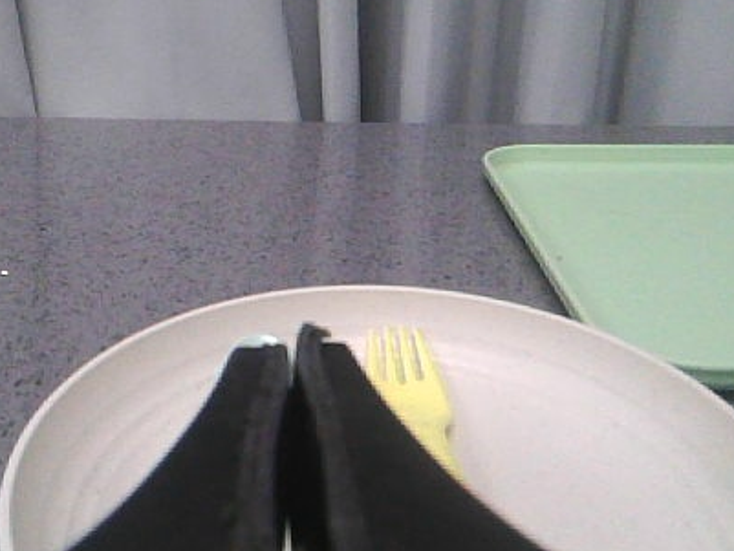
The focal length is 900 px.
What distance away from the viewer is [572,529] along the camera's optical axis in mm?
261

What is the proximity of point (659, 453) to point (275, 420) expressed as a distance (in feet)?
0.679

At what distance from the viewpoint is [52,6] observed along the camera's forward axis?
2.020ft

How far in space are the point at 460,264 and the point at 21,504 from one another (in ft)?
0.818

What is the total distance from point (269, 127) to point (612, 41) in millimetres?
263

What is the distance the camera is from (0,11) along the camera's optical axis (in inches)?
23.88

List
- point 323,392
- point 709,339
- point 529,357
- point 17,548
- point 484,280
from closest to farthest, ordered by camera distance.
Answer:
point 323,392, point 17,548, point 529,357, point 709,339, point 484,280

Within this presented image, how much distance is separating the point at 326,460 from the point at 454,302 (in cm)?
24.2

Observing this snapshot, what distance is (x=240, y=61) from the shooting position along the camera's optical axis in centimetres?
63.6

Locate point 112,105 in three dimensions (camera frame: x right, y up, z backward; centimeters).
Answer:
(-18.9, 12.6, -64.8)

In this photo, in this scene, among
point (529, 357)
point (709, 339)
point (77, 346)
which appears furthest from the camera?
point (709, 339)

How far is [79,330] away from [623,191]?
0.316 meters

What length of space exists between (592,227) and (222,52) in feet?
1.003

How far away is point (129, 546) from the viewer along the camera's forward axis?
7.1 cm

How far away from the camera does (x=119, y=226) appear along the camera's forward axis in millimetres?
456

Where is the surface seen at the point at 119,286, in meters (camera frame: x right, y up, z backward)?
(-0.109, -0.005, -0.391)

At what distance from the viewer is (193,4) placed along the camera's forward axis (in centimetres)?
61.7

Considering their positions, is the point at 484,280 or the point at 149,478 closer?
the point at 149,478

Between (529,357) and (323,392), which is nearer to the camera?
(323,392)

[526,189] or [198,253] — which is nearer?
[198,253]

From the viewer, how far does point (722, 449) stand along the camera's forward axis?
0.874 ft

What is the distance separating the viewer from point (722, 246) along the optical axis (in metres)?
0.448

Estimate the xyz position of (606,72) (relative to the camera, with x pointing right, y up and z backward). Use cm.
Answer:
(18.0, 15.3, -68.5)
